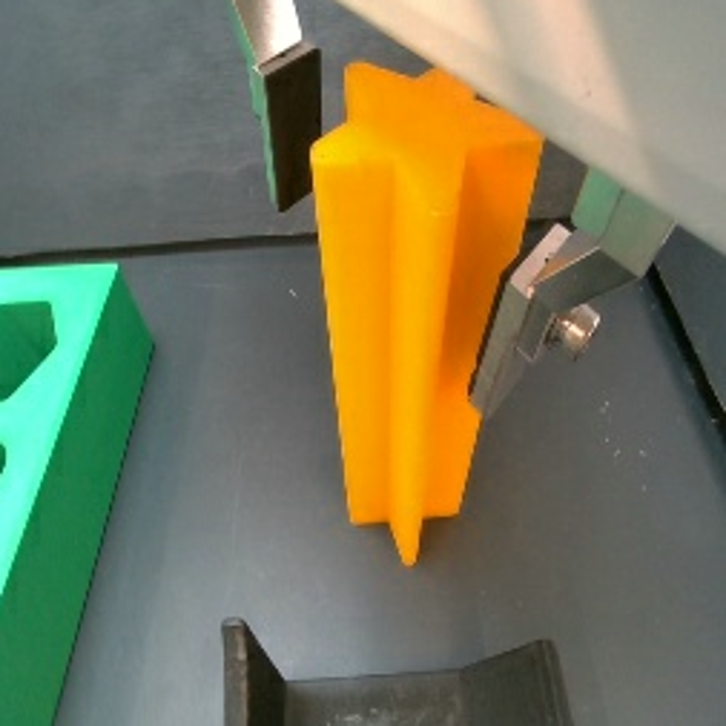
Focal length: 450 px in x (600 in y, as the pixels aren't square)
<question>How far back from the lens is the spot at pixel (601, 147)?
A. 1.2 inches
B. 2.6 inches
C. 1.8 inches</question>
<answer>B</answer>
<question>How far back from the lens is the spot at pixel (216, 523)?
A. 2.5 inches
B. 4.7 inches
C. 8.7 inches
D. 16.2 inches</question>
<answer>C</answer>
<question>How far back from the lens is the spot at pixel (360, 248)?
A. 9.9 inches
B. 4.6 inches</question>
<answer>B</answer>
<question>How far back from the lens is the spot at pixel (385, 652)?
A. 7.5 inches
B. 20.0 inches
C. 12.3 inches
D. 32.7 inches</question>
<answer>A</answer>
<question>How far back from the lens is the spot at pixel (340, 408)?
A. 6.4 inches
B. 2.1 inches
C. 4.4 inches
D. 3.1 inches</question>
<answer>A</answer>
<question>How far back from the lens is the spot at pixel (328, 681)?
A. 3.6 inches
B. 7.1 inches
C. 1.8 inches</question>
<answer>B</answer>
